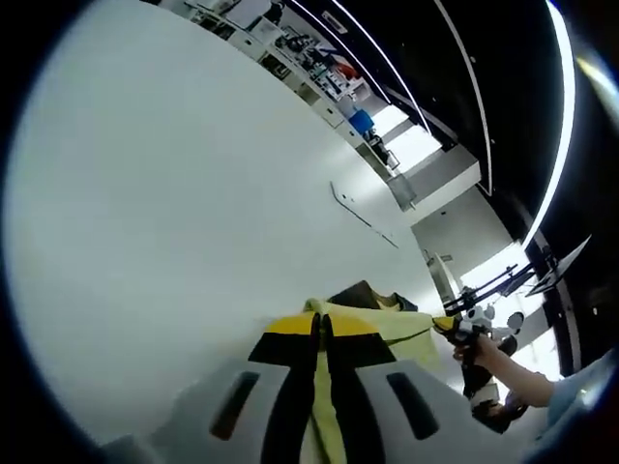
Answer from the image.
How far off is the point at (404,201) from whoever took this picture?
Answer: Looks like 275.3 cm.
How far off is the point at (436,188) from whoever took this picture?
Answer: Looks like 363.1 cm.
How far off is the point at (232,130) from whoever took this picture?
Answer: Looks like 24.2 cm.
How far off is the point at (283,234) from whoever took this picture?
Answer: Looks like 21.1 cm.
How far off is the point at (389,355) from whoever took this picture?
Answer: Looks like 6.8 cm.
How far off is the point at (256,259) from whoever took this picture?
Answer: Looks like 16.5 cm.
